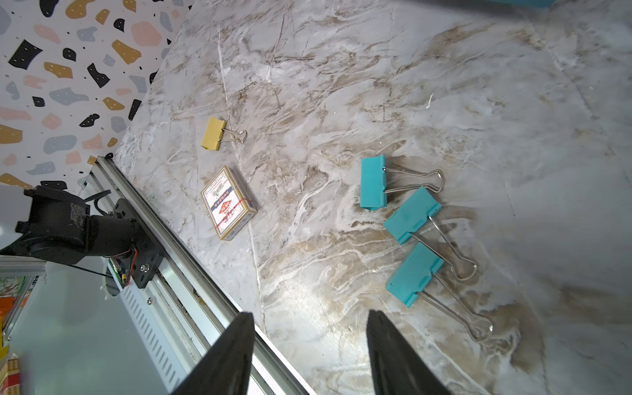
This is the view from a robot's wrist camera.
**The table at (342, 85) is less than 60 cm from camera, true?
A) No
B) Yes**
B) Yes

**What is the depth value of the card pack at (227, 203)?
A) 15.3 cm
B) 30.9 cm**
B) 30.9 cm

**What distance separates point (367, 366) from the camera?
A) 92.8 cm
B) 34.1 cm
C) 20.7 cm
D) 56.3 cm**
C) 20.7 cm

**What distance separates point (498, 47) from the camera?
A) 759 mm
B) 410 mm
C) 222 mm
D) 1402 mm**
C) 222 mm

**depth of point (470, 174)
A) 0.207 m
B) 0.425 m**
A) 0.207 m

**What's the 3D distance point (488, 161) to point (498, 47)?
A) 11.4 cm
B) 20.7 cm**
A) 11.4 cm

